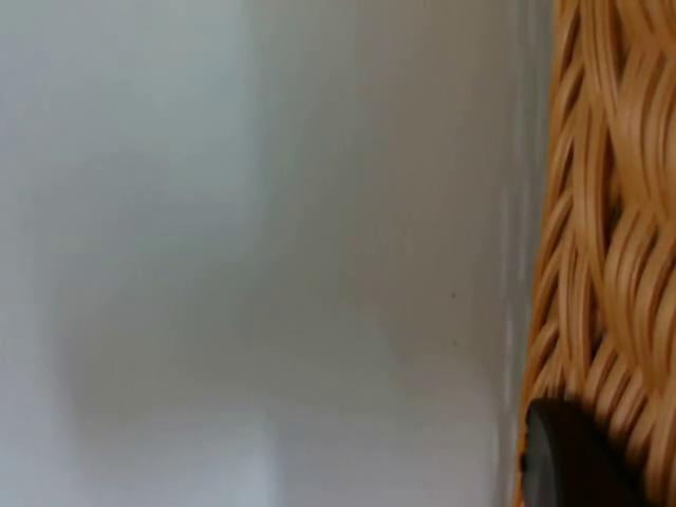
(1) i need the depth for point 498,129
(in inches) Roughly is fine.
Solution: Approximately 5 inches
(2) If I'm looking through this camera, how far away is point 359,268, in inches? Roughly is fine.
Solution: Approximately 5 inches
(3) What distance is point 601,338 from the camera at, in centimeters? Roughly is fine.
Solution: Approximately 11 centimeters
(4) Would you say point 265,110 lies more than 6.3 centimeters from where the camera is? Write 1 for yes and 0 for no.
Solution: 1
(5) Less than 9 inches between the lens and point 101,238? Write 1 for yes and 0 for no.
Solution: 1
